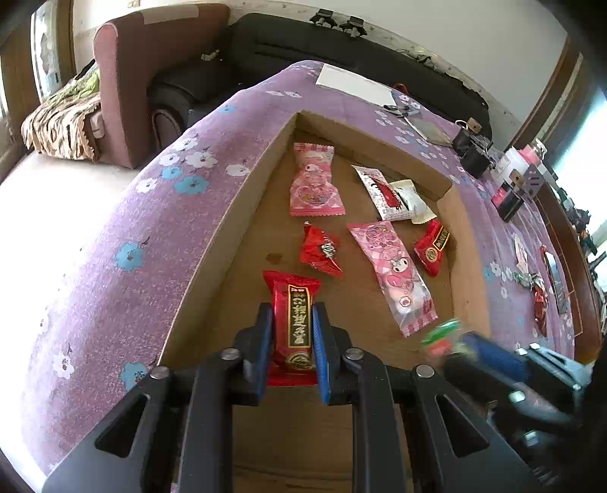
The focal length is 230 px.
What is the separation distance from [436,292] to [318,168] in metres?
0.15

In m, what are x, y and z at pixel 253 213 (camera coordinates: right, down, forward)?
(-0.029, -0.026, 0.171)

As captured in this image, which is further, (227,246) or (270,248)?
(270,248)

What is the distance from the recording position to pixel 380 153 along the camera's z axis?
0.23 metres

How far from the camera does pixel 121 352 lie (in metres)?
0.10

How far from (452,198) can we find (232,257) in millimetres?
249

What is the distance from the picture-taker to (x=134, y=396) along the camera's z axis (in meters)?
0.05

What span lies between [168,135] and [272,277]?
1275mm

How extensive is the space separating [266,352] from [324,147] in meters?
0.20

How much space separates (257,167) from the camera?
156 mm

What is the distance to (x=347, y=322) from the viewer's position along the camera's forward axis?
0.480 ft

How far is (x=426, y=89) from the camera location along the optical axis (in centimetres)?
101.6

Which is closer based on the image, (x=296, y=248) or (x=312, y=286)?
(x=312, y=286)

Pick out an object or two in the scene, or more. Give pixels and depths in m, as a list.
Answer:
- long red snack bar [294,319]: 0.117 m
- brown armchair [149,73]: 0.750 m
- shallow cardboard box [243,231]: 0.159 m

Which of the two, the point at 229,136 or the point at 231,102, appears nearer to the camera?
the point at 229,136

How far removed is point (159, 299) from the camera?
12.3 cm

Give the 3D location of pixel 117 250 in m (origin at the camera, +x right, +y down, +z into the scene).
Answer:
(-0.121, 0.001, 0.129)

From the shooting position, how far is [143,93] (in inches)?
31.68
